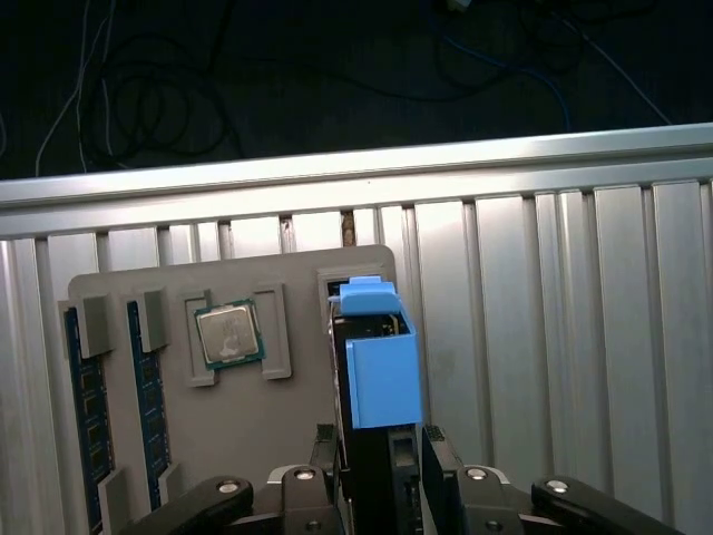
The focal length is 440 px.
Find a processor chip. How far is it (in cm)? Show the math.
Location: (228, 331)
Endpoints: (223, 305), (235, 363)
Apparent size = √((235 - 223)² + (363 - 305)²) = 59 px
True size ≈ 3.6 cm
Depth = focal length · true size / apparent size = 440 · 3.6 / 59 = 26.8 cm
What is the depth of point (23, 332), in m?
0.283
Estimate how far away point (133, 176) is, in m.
0.282
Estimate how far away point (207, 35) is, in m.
1.096
